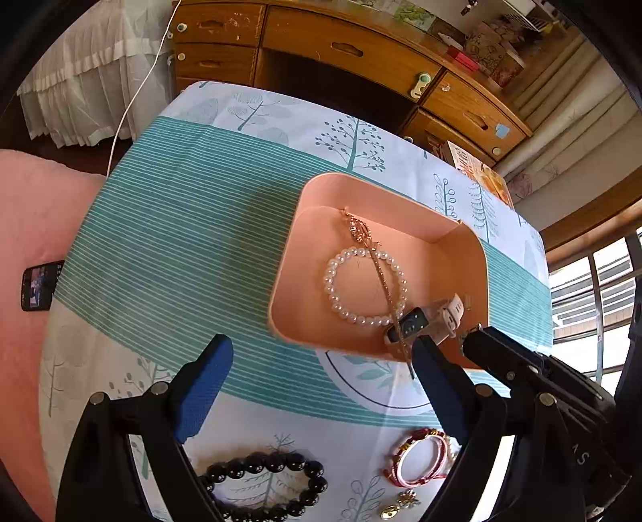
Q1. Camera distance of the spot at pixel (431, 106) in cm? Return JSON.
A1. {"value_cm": 53.8}

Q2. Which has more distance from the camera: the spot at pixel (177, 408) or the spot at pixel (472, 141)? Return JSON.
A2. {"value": "spot at pixel (472, 141)"}

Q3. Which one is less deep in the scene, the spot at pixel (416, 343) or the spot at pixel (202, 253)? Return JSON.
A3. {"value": "spot at pixel (416, 343)"}

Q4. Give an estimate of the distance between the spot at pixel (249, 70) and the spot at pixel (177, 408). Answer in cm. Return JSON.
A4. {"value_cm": 86.2}

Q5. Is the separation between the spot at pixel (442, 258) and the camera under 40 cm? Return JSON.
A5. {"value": true}

